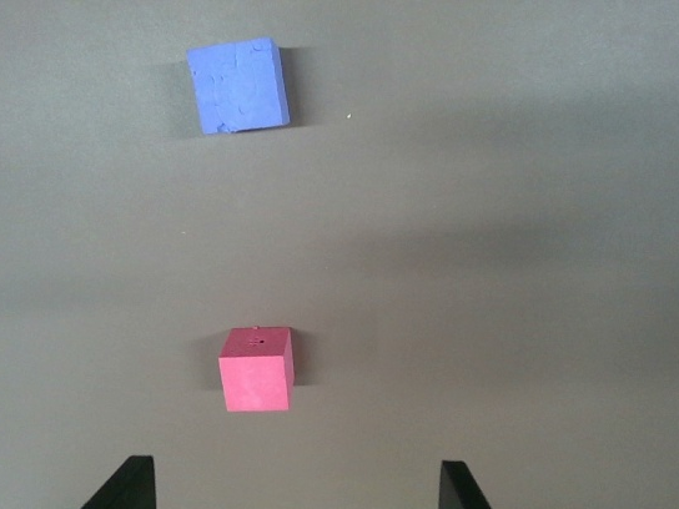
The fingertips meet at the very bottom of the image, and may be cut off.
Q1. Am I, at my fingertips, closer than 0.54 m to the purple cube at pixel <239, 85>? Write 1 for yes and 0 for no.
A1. 1

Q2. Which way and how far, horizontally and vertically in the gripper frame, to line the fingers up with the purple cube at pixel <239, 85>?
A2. left 0.055 m, up 0.204 m

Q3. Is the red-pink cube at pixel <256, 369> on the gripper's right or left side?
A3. left

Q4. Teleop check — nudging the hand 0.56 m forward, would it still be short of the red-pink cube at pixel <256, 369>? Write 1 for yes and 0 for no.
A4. 0

